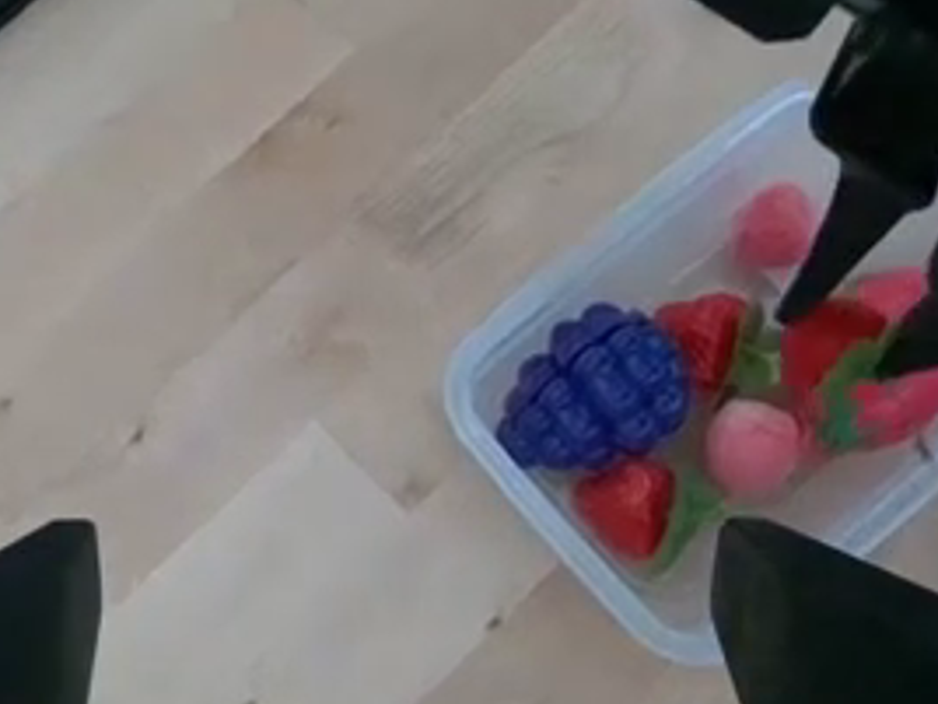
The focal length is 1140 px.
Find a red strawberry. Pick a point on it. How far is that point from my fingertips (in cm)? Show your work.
Where the fingertips would meet: pixel (418, 579), depth ≈ 11.0 cm
Red strawberry: pixel (621, 499), depth ≈ 35.6 cm
Forward = object depth − fingertip depth = 35.6 − 11.0 = 24.6 cm
Right of the fingertips ≈ 8.7 cm
Down from the fingertips ≈ 1.8 cm
Distance = √(forward² + right² + down²) = √(24.6² + 8.7² + 1.8²) = 26.2 cm
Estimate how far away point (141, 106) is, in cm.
44.0
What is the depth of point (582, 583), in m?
0.375
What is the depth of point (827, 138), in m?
0.231
